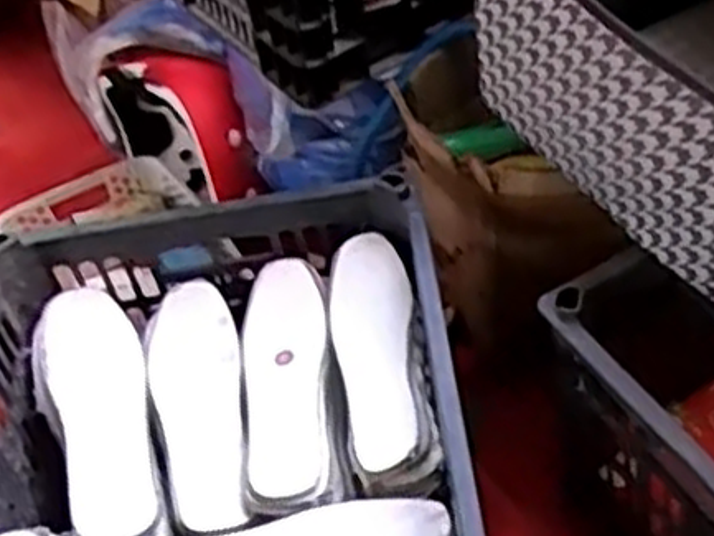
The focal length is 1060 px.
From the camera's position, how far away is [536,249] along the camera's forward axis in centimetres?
91.4

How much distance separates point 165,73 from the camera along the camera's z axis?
4.045 feet

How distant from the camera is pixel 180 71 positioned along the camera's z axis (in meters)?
1.229

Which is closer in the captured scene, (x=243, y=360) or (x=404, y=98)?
(x=243, y=360)

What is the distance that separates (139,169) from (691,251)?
30.39 inches

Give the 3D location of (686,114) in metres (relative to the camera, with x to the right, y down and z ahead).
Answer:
(0.200, -0.094, 0.625)

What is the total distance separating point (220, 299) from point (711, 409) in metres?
0.431

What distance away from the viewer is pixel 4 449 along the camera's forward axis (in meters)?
0.857

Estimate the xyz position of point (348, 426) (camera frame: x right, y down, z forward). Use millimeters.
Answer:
(-5, 116, 786)

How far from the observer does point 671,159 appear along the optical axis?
2.147ft

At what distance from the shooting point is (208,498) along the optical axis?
773 mm

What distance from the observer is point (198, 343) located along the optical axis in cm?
87.1

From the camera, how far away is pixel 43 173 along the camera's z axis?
1427mm

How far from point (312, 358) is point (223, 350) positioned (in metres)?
0.076

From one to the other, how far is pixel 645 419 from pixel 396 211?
0.282 metres

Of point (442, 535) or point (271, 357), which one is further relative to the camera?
point (271, 357)

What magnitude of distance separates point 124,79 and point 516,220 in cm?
55.4

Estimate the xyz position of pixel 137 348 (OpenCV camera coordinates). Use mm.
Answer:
(-179, 68, 924)

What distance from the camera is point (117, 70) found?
1.241 meters

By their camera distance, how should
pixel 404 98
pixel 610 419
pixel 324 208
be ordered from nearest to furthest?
1. pixel 610 419
2. pixel 324 208
3. pixel 404 98

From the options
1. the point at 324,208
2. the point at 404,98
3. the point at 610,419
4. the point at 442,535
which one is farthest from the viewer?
the point at 404,98

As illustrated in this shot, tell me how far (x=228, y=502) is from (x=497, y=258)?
1.048 ft
